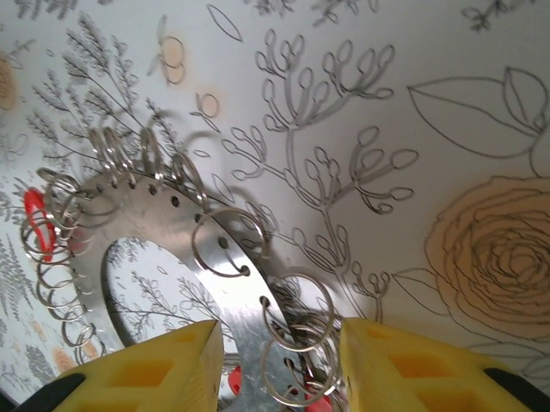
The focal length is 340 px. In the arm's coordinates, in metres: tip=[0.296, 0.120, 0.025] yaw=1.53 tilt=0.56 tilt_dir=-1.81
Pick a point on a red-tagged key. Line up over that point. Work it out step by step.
Red-tagged key: at (33, 199)
Going straight down, the gripper lands at: (307, 304)
Offset right in the picture ≈ -0.164 m
Offset up in the picture ≈ 0.010 m
Picture right, in the arm's axes = (cos(yaw), sin(yaw)) = (cos(1.53), sin(1.53)) = (0.041, 0.999)
Picture up, in the arm's axes = (-sin(yaw), cos(yaw)) = (-0.999, 0.041)
Move = offset right · picture right + offset up · picture up = -0.164 · (0.041, 0.999) + 0.010 · (-0.999, 0.041) = (-0.017, -0.163) m
Goal = tip + move = (0.296, 0.120) + (-0.017, -0.163) = (0.279, -0.043) m
Distance to move = √((-0.017)² + (-0.163)²) = 0.164 m
Lined up to begin with (within 0.02 m)? 0.164 ≥ 0.02, so no
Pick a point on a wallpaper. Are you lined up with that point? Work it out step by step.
Wallpaper: at (376, 128)
Going straight down, the gripper lands at: (307, 304)
Offset right in the picture ≈ 0.018 m
Offset up in the picture ≈ 0.055 m
Picture right, in the arm's axes = (cos(yaw), sin(yaw)) = (cos(1.53), sin(1.53)) = (0.041, 0.999)
Picture up, in the arm's axes = (-sin(yaw), cos(yaw)) = (-0.999, 0.041)
Move = offset right · picture right + offset up · picture up = 0.018 · (0.041, 0.999) + 0.055 · (-0.999, 0.041) = (-0.054, 0.020) m
Goal = tip + move = (0.296, 0.120) + (-0.054, 0.020) = (0.242, 0.140) m
Distance to move = √((-0.054)² + 0.020²) = 0.058 m
Lined up (within 0.02 m)? 0.058 ≥ 0.02, so no
